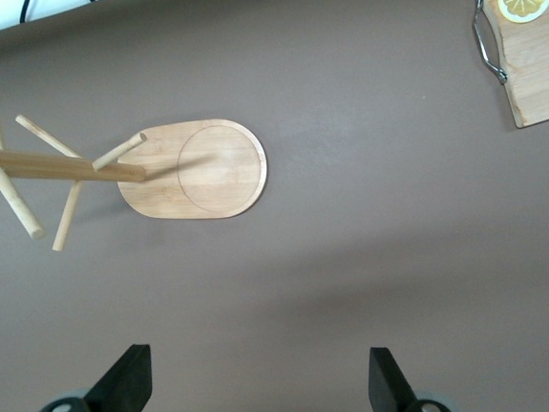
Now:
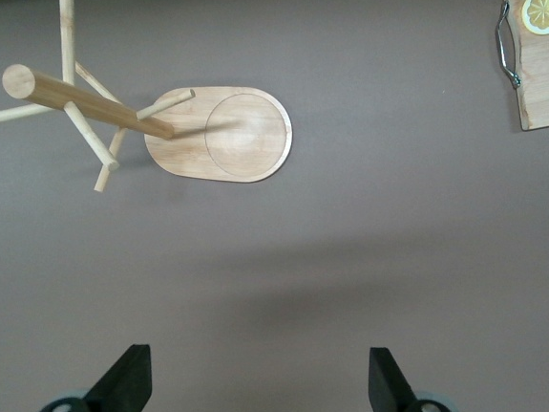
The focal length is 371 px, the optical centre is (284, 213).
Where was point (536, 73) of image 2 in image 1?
[523, 64]
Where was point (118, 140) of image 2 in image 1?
[75, 193]
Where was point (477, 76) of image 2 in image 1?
[459, 76]
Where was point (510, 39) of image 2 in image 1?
[489, 32]
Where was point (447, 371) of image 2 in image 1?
[467, 402]
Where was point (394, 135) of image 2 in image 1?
[376, 150]
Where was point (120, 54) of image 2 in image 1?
[86, 102]
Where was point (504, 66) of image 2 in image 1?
[487, 61]
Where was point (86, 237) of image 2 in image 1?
[71, 290]
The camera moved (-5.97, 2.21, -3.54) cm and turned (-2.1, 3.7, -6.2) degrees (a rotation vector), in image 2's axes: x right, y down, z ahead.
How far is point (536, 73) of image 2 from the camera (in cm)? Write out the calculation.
Same point in image 1: (523, 64)
Lens distortion: small
Corrected for the turn = (523, 64) rotated by (2.1, -3.7, 6.2) degrees = (508, 79)
Parallax in x = 508 - 536 = -28 px
Pixels from centre = 508 - 284 = 224 px
Depth = (focal length * move right - pixels from centre * move ahead) / parallax = (371 * (-5.97) - 224 * (-3.54)) / (-28) = (-2214.87 - (-792.96)) / (-28) = -1421.91 / (-28) = 50.8 cm
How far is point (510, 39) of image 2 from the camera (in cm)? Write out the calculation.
Same point in image 1: (489, 32)
Lens distortion: small
Corrected for the turn = (489, 32) rotated by (2.1, -3.7, 6.2) degrees = (480, 43)
Parallax in x = 480 - 510 = -30 px
Pixels from centre = 480 - 284 = 196 px
Depth = (focal length * move right - pixels from centre * move ahead) / parallax = (371 * (-5.97) - 196 * (-3.54)) / (-30) = (-2214.87 - (-693.84)) / (-30) = -1521.03 / (-30) = 50.7 cm
